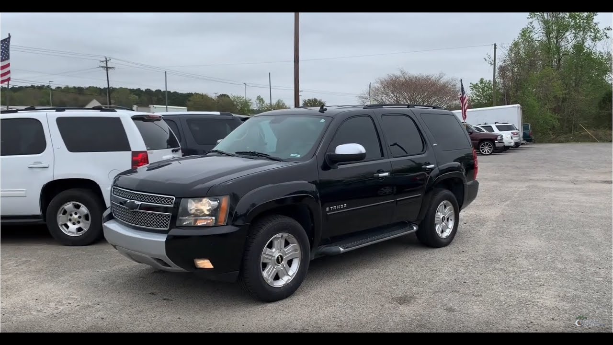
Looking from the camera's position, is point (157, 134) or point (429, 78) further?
point (429, 78)

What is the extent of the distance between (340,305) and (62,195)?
13.1 feet

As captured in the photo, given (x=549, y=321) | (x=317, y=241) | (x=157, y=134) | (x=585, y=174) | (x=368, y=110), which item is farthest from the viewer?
(x=585, y=174)

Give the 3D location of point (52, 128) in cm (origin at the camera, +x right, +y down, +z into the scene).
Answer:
(-331, -58, 624)

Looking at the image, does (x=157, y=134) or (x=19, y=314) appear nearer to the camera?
(x=19, y=314)

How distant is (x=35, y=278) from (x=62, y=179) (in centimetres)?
158

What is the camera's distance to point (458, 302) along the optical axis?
4270mm

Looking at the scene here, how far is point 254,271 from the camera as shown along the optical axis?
13.3ft

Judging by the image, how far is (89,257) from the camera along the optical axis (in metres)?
5.75

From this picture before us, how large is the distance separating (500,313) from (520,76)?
45.6m

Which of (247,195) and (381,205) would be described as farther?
(381,205)

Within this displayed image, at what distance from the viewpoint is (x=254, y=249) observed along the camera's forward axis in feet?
13.2

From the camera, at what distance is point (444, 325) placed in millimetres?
3803

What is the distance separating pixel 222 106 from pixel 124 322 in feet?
151

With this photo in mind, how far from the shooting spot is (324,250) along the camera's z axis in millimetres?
4695

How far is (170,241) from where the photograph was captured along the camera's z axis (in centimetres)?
387

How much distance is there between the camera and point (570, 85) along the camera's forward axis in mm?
44281

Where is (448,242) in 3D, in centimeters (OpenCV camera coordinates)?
(186, 91, 628)

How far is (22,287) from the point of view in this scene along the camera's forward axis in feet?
15.5

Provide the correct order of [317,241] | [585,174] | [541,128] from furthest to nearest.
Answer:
[541,128] → [585,174] → [317,241]

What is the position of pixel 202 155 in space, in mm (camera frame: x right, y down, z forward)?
(-1138, -187, 5266)

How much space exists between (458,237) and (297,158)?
327 cm

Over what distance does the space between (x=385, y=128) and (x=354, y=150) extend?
107cm
